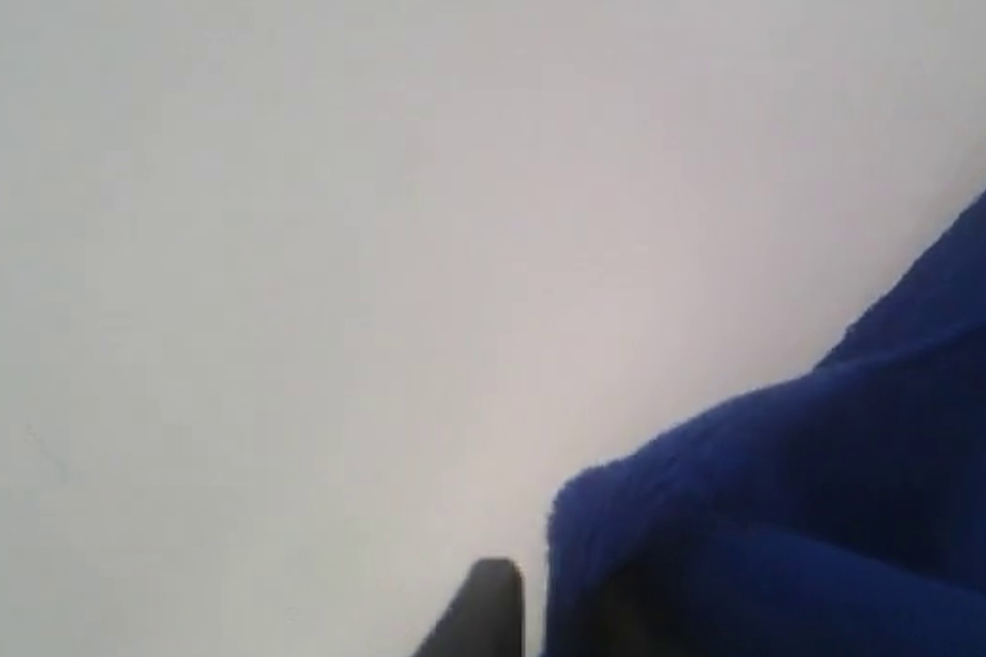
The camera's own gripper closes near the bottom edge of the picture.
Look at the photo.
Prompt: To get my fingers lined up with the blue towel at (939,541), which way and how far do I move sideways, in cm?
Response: I'd say 6.7 centimetres right.

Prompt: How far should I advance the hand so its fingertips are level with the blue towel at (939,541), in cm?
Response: I'd say 4.1 centimetres.

